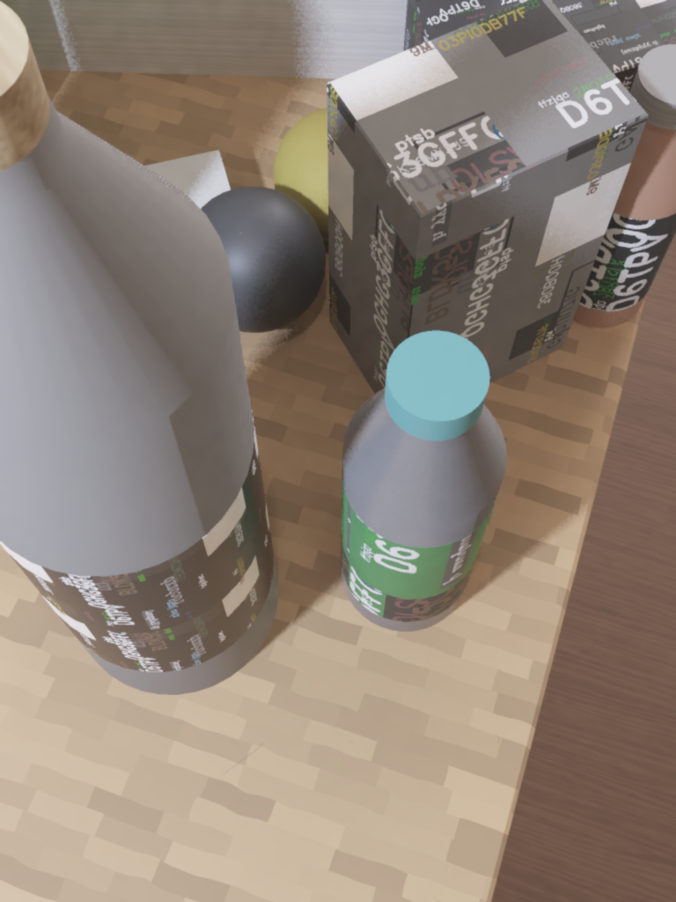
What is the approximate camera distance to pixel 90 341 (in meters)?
0.230

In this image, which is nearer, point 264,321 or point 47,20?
point 264,321

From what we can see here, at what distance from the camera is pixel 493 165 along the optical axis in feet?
1.215

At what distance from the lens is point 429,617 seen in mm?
452

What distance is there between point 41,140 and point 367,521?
19.6 centimetres

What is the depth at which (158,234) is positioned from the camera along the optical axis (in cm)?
23.9

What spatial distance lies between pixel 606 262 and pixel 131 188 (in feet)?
0.980

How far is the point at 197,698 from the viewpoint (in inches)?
17.90

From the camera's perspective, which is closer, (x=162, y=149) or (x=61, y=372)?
(x=61, y=372)

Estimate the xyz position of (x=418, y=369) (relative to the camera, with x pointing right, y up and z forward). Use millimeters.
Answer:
(23, 24, 320)

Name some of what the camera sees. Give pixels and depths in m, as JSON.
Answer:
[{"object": "box", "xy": [473, 188], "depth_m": 0.366}]

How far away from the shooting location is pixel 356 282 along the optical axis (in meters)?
0.461

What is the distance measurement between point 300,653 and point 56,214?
0.284 metres

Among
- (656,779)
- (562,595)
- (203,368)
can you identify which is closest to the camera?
(203,368)

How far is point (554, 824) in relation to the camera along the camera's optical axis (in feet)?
4.073

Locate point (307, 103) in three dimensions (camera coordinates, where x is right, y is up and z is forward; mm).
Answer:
(-16, 187, 589)

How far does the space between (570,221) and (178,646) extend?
0.217m

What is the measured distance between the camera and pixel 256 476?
34.6 cm
